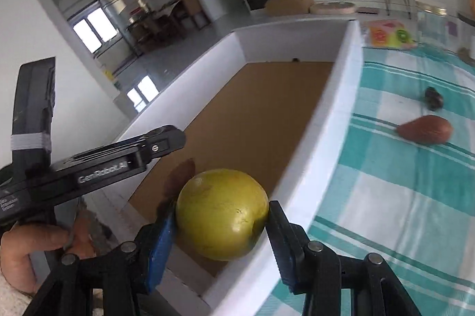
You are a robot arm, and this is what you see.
* **the round yellow-green fruit width (mm):** 47
